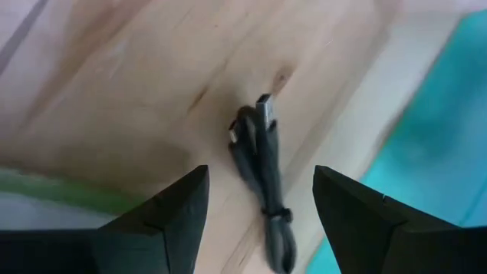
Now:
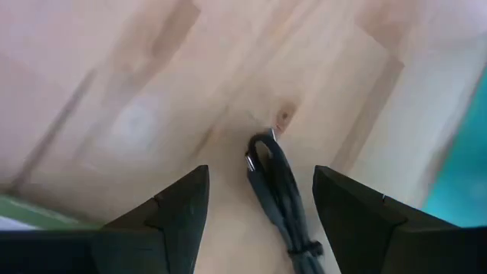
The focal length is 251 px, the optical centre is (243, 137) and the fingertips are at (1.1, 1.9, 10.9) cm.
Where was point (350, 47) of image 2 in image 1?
[351, 13]
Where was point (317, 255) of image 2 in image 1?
[287, 221]
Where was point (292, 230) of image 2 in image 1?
[268, 195]
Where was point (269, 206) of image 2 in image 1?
[249, 178]
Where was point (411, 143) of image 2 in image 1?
[376, 112]
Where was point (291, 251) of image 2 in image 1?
[264, 210]
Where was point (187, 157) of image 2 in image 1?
[178, 118]
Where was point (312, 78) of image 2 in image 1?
[312, 40]
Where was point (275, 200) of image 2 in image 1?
[255, 175]
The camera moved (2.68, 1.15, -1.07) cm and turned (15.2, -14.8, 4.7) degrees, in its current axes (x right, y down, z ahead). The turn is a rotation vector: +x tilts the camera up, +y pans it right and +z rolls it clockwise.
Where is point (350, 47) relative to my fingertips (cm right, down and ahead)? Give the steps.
In image 1: (351, 13)
Lens distortion: small
With the camera's turn undone = (351, 13) rotated by (-15.2, 14.8, -4.7) degrees = (414, 65)
Disparity in x = 414 − 350 = 64 px
Pixels from centre = 414 − 243 = 171 px
Depth = (focal length × move right − pixels from centre × move ahead) / disparity = (251 × 2.68 − 171 × (-1.07)) / 64 = (672.68 − (-182.97)) / 64 = 855.65 / 64 = 13.4 cm
Right of the camera = (x − centre x) × depth / focal length = (350 − 243) × 13.4 / 251 = 5.7 cm
Down from the camera = (y − centre y) × depth / focal length = (47 − 137) × 13.4 / 251 = -4.8 cm
Offset = (right, down, depth) − fingertips = (5.7, -4.8, 13.4) − (1.1, 1.9, 10.9) = (4.6, -6.7, 2.5) cm
If I closed now, would that point be between the fingertips? no
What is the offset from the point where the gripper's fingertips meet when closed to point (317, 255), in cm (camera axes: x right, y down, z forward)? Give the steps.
In image 1: (287, 221)
Lens distortion: small
With the camera's turn undone = (287, 221) rotated by (-15.2, 14.8, -4.7) degrees = (383, 310)
Disparity in x = 383 − 317 = 66 px
Pixels from centre = 383 − 243 = 140 px
Depth = (focal length × move right − pixels from centre × move ahead) / disparity = (251 × 2.68 − 140 × (-1.07)) / 66 = (672.68 − (-149.8)) / 66 = 822.48 / 66 = 12.5 cm
Right of the camera = (x − centre x) × depth / focal length = (317 − 243) × 12.5 / 251 = 3.7 cm
Down from the camera = (y − centre y) × depth / focal length = (255 − 137) × 12.5 / 251 = 5.9 cm
Offset = (right, down, depth) − fingertips = (3.7, 5.9, 12.5) − (1.1, 1.9, 10.9) = (2.6, 4.0, 1.6) cm
If I closed now, would that point be between the fingertips? no
